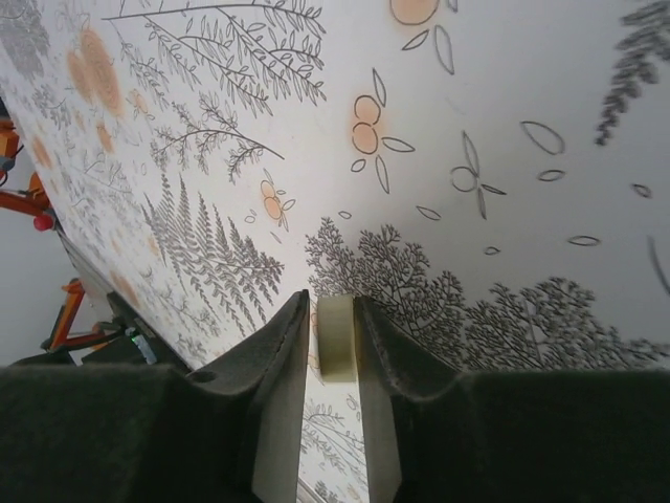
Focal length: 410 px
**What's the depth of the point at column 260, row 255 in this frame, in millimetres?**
191 millimetres.

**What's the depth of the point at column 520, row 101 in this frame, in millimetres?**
83 millimetres.

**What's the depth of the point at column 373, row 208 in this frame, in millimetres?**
126 millimetres.

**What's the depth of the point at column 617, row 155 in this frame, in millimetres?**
75 millimetres.

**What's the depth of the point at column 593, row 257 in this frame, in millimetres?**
86 millimetres.

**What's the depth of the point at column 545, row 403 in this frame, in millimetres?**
33 millimetres.

